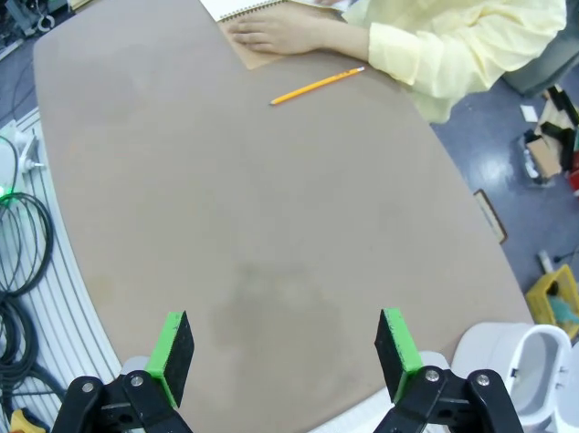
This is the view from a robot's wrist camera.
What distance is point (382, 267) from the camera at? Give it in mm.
It's roughly 452 millimetres from the lens.
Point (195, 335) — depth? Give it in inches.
Estimated at 16.2 inches.
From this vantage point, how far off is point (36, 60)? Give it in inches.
I'd say 19.5 inches.
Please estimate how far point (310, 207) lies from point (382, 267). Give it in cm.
That's roughly 13.3 centimetres.
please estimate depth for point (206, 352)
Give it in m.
Point (206, 352) sits about 0.407 metres away.
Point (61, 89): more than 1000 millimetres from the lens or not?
No.
